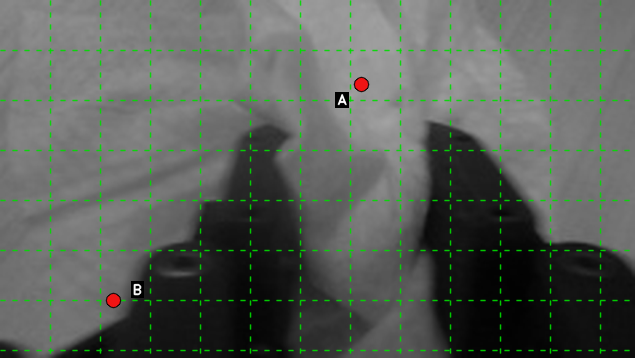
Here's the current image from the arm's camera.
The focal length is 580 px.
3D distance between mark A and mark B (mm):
53
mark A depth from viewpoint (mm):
98
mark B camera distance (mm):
90
